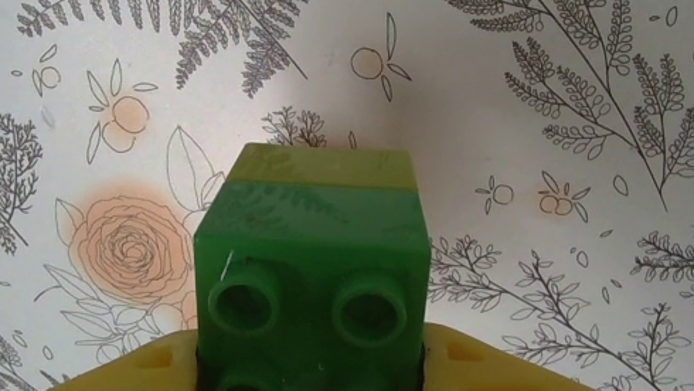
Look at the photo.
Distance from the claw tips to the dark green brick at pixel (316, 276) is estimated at 1 inch.
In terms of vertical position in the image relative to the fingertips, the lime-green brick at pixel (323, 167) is further up.
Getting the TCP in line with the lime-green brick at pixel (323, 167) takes 0 inches right and 1 inch up.
